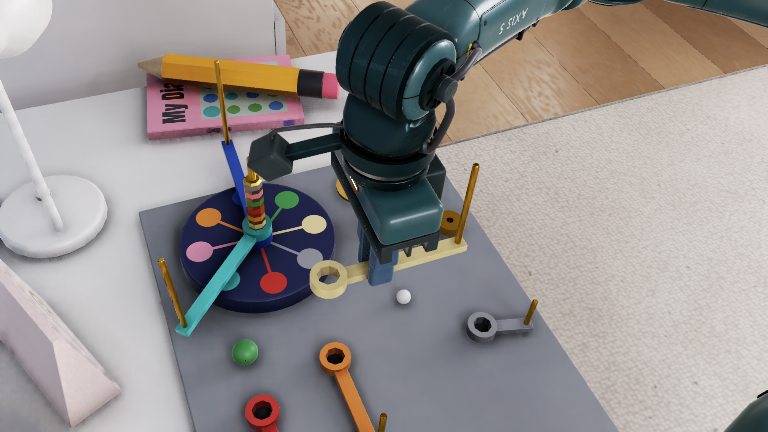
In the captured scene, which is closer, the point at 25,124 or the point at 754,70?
the point at 25,124

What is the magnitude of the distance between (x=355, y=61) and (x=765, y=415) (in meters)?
0.68

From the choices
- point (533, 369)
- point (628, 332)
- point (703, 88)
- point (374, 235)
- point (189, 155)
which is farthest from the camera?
point (703, 88)

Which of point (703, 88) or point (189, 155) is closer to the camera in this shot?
point (189, 155)

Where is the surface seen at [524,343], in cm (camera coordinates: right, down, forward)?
(15.2, 13.8, 72.3)

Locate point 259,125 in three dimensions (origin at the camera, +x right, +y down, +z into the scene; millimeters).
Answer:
(-172, -125, 924)

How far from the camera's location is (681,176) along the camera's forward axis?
6.264 ft

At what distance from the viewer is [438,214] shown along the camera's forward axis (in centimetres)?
46.8

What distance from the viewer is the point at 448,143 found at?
1.93 meters

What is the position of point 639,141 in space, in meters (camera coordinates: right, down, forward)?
(0.763, -0.222, 1.998)

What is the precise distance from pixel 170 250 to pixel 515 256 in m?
1.07

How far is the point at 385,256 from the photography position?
0.48 meters

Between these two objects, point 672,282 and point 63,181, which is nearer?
point 63,181

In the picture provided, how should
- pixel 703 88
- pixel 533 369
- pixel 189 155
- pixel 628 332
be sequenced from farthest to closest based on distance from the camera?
1. pixel 703 88
2. pixel 628 332
3. pixel 189 155
4. pixel 533 369

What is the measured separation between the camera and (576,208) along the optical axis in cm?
179.4

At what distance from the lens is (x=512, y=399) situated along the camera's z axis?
67.8cm

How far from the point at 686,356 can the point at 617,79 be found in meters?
1.04

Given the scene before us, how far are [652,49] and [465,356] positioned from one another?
1.98 m

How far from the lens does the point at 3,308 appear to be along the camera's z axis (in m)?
0.62

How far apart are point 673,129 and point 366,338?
5.447ft

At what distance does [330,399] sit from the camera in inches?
26.11

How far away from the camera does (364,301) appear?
0.74m

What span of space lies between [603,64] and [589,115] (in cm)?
30.1
